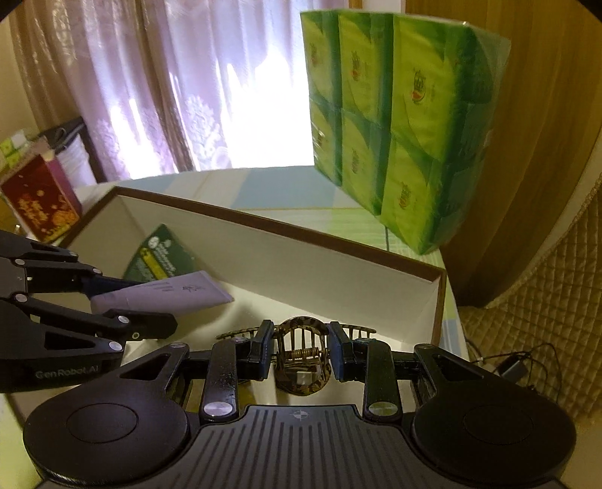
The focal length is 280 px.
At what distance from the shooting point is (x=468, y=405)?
0.052 m

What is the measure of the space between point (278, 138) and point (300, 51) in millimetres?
443

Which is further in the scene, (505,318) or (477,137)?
(505,318)

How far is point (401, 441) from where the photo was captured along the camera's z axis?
0.151 ft

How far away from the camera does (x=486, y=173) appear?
418mm

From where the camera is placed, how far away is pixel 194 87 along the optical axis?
101.5cm

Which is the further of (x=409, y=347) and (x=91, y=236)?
(x=91, y=236)

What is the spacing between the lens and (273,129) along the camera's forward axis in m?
1.205

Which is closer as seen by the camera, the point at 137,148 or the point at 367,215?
the point at 367,215

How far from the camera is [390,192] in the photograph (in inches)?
12.08

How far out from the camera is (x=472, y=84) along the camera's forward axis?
0.509 ft

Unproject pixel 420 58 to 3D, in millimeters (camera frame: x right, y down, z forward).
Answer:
(99, -165, 171)

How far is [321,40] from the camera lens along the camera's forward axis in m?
0.259

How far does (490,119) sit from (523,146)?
292mm

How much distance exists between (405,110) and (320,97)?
0.487ft

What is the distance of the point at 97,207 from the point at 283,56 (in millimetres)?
1030

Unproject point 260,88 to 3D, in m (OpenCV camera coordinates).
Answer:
(-0.174, -0.740, 1.043)

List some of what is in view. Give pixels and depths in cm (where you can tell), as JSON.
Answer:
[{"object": "red carton", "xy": [41, 203]}, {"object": "box", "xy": [338, 271], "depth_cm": 20.5}]
